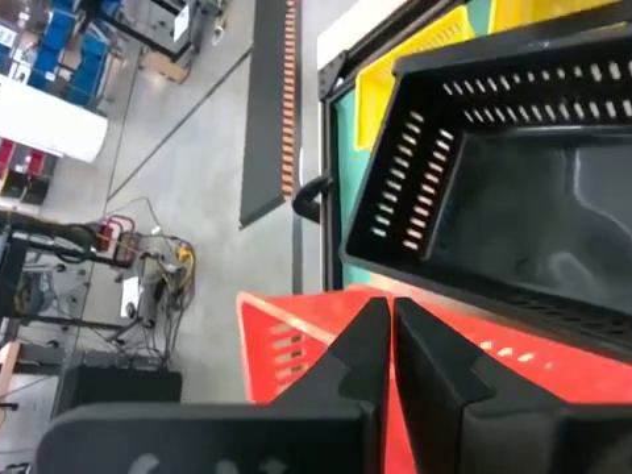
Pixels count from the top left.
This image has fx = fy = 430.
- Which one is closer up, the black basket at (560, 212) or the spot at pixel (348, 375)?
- the spot at pixel (348, 375)
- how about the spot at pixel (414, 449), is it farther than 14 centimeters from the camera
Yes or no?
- no
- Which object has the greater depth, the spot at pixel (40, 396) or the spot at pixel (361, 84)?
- the spot at pixel (40, 396)
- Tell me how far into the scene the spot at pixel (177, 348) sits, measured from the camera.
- around 278.8 centimeters
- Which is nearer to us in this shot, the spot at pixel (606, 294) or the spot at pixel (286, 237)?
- the spot at pixel (606, 294)
